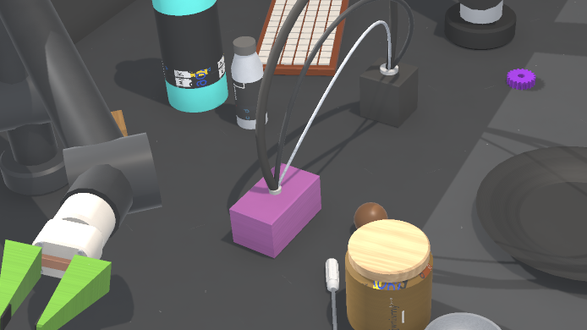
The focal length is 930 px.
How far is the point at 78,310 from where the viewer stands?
741 millimetres

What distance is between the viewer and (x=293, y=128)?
129.1 centimetres

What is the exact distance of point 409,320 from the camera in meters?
0.941

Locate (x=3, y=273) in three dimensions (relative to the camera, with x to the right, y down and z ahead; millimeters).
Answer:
(-229, 86, 736)

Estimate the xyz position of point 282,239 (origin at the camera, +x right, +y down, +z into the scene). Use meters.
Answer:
(-0.013, 0.087, 1.078)

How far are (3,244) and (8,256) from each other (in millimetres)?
396

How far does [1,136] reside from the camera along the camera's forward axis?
1317mm

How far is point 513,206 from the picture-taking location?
3.665 ft

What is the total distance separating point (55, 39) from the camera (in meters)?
0.964

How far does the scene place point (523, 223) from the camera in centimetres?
109.5

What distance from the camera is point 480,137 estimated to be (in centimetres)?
124.7

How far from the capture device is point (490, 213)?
3.590 ft

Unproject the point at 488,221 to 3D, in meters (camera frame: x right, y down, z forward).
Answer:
(0.228, 0.066, 1.081)

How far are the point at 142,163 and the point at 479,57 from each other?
706mm

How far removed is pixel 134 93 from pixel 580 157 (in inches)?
25.42
